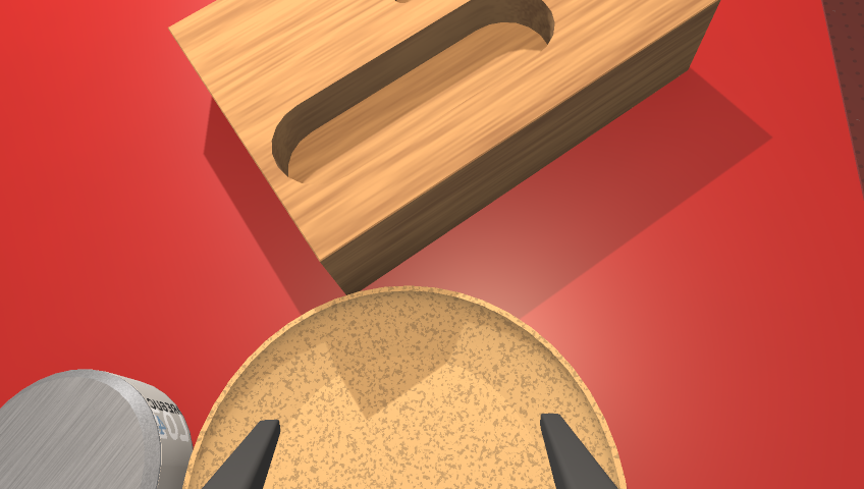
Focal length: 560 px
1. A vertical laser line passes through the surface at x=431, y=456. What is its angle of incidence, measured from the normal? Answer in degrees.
0
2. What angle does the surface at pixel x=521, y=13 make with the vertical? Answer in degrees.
0
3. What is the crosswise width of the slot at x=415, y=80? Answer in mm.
47
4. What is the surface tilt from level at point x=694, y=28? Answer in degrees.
90
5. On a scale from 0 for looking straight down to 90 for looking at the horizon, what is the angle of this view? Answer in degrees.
24
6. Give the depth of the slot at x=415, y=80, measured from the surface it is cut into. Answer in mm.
22
